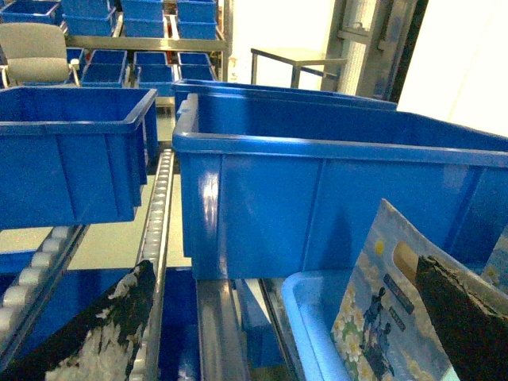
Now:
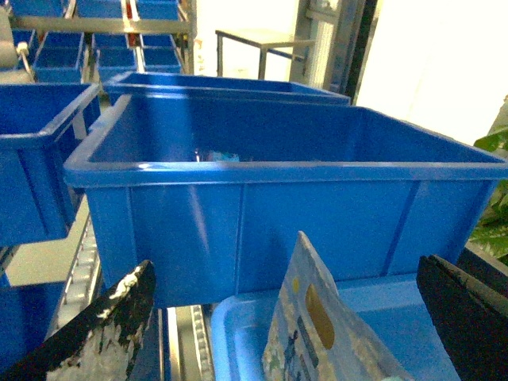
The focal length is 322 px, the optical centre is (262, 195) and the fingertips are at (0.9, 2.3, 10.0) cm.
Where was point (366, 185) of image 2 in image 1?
[434, 168]
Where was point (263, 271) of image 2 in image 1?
[329, 248]
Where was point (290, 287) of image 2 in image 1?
[372, 251]
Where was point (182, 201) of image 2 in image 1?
[267, 171]
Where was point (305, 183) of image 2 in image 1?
[378, 162]
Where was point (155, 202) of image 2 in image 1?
[244, 171]
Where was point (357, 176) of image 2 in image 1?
[426, 158]
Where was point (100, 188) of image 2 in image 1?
[200, 154]
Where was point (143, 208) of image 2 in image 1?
[233, 175]
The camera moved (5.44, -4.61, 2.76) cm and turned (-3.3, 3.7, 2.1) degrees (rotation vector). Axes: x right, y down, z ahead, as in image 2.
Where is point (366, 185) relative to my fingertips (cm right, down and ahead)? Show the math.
Match in image 1: (434, 168)
Lens distortion: small
Corrected for the turn = (434, 168) rotated by (3.3, -3.7, -2.1) degrees = (408, 145)
Shift in x = 408 - 366 = 42 px
Pixels from centre = 408 - 262 = 146 px
Depth = (focal length × move right - pixels from centre × move ahead) / shift = (322 × 5.44 - 146 × 2.76) / 42 = (1751.68 - 402.96) / 42 = 1348.72 / 42 = 32.1 cm
Right of the camera = (x - centre x) × depth / focal length = (366 - 262) × 32.1 / 322 = 10.4 cm
Down from the camera = (y - centre y) × depth / focal length = (185 - 195) × 32.1 / 322 = -1.0 cm
From the fingertips = (right, down, depth) - fingertips = (10.4, -1.0, 32.1) - (0.9, 2.3, 10.0) = (9.5, -3.3, 22.1) cm
Would the fingertips close on that exact spot? no
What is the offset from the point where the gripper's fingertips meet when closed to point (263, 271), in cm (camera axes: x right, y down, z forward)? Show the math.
Match in image 1: (329, 248)
Lens distortion: small
Corrected for the turn = (329, 248) rotated by (3.3, -3.7, -2.1) degrees = (309, 227)
Shift in x = 309 - 263 = 46 px
Pixels from centre = 309 - 262 = 47 px
Depth = (focal length × move right - pixels from centre × move ahead) / shift = (322 × 5.44 - 47 × 2.76) / 46 = (1751.68 - 129.72) / 46 = 1621.96 / 46 = 35.3 cm
Right of the camera = (x - centre x) × depth / focal length = (263 - 262) × 35.3 / 322 = 0.1 cm
Down from the camera = (y - centre y) × depth / focal length = (271 - 195) × 35.3 / 322 = 8.3 cm
From the fingertips = (right, down, depth) - fingertips = (0.1, 8.3, 35.3) - (0.9, 2.3, 10.0) = (-0.8, 6.0, 25.3) cm
Would the fingertips close on that exact spot? no
